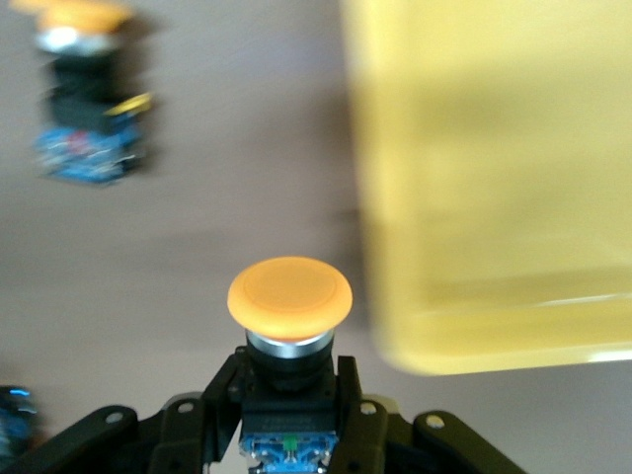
Measured across, the yellow cap at pixel column 286, row 298 comes to 4.0 cm.
For the yellow cap at pixel column 286, row 298 versus the yellow tray, the deeper object is the yellow tray.
